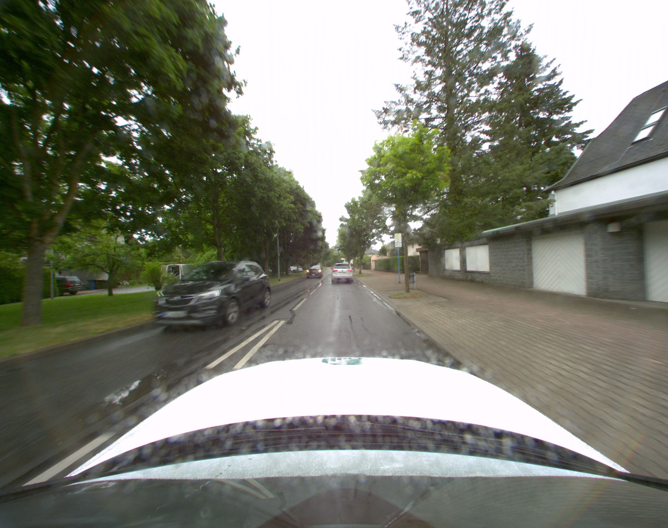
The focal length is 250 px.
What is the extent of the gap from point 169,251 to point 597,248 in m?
18.5

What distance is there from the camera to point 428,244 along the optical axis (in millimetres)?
18321

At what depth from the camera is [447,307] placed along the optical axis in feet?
25.0

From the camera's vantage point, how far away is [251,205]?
13923mm

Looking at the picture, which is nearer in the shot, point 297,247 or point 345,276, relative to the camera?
point 345,276

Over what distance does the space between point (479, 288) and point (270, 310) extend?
8895 mm

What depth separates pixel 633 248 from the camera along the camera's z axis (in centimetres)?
672

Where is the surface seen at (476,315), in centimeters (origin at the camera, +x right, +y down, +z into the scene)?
(350, 134, 637)

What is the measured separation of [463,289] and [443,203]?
10.1 m

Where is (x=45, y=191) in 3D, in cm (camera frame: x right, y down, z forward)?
(-767, -184, 654)

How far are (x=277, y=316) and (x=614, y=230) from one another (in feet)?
31.8

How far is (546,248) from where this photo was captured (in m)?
9.24

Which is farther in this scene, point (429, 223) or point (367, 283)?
point (367, 283)

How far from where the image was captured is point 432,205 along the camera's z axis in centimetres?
2325

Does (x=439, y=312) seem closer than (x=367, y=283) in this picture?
Yes

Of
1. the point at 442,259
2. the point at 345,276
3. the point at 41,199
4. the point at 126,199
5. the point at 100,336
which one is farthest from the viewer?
the point at 345,276

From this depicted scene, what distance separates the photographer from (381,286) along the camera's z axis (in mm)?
15789

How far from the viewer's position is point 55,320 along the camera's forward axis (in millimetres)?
7618

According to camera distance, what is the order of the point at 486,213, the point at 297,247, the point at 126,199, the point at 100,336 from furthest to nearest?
the point at 297,247 → the point at 486,213 → the point at 126,199 → the point at 100,336

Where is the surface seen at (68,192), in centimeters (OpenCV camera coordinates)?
(-779, -199, 721)

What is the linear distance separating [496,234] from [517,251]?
148 centimetres

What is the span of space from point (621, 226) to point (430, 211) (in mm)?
13915

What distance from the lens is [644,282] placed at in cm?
670
